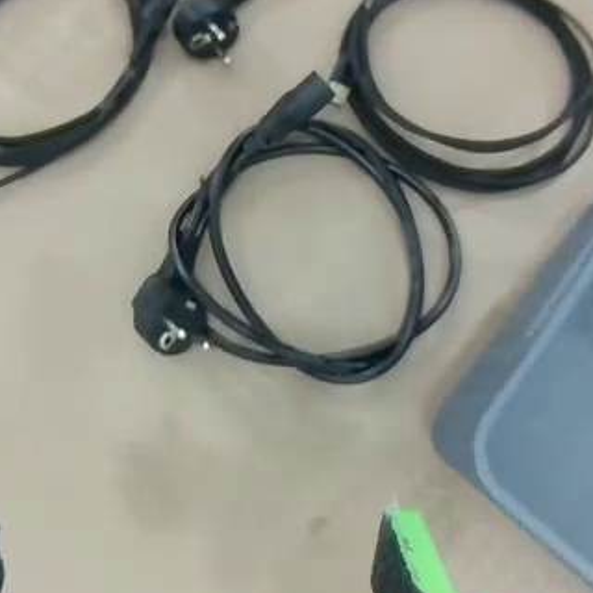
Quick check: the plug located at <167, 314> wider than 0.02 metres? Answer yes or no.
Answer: Yes
